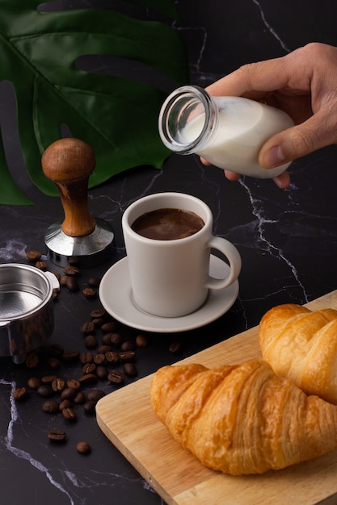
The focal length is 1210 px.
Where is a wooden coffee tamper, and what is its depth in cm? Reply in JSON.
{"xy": [75, 206], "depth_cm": 106.8}
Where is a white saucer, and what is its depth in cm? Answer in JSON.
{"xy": [161, 324], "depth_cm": 96.1}
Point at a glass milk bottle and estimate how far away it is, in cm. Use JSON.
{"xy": [221, 129], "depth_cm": 90.2}
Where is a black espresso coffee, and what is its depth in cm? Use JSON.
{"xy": [167, 224], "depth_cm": 97.1}
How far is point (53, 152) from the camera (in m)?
1.046
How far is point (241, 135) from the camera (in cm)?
90.5
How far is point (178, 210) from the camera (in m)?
0.987
